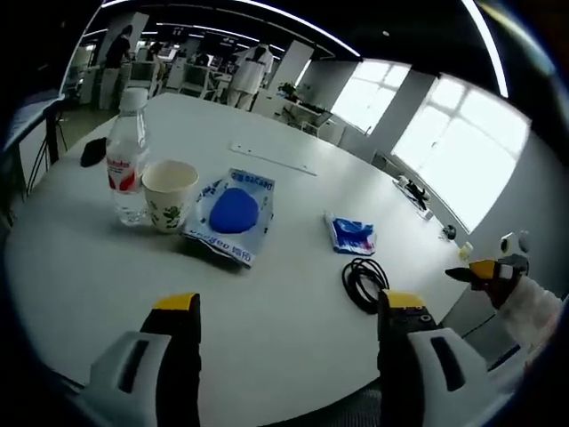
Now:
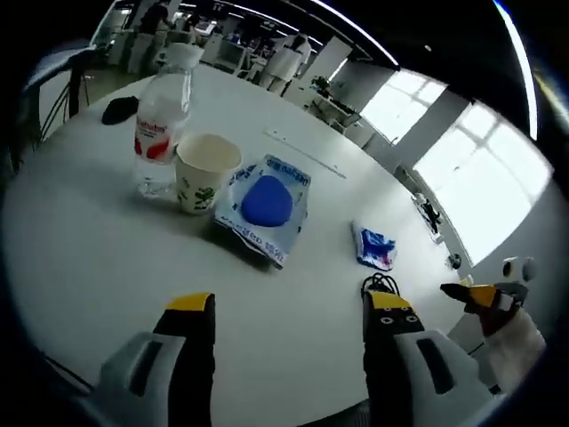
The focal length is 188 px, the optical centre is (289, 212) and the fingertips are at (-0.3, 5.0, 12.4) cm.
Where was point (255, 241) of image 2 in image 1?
[221, 247]
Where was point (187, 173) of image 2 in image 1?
[153, 197]
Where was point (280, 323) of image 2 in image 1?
[258, 318]
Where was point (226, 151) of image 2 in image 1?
[184, 172]
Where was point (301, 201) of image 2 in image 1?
[267, 204]
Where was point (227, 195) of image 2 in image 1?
[195, 211]
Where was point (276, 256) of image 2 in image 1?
[243, 258]
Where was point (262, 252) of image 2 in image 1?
[230, 255]
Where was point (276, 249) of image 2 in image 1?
[243, 251]
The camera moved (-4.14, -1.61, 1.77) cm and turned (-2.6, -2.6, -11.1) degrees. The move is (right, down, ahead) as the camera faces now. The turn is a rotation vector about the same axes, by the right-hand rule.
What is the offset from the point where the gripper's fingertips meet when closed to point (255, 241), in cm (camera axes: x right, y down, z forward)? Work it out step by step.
Same point in image 1: (221, 247)
Lens distortion: too large to triangulate
Estimated depth ≈ 21.0 cm
Right of the camera ≈ -3.9 cm
Down from the camera ≈ 3.4 cm
Offset = (right, down, depth) - fingertips = (-3.9, 3.4, 21.0) - (-0.3, 5.0, 12.4) = (-3.6, -1.6, 8.6) cm
Is that point where the fingertips would close? no
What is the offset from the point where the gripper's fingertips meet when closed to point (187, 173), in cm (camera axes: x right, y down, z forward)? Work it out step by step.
Same point in image 1: (153, 197)
Lens distortion: too large to triangulate
Estimated depth ≈ 15.7 cm
Right of the camera ≈ -9.8 cm
Down from the camera ≈ -3.6 cm
Offset = (right, down, depth) - fingertips = (-9.8, -3.6, 15.7) - (-0.3, 5.0, 12.4) = (-9.5, -8.6, 3.3) cm
Is that point where the fingertips would close? no
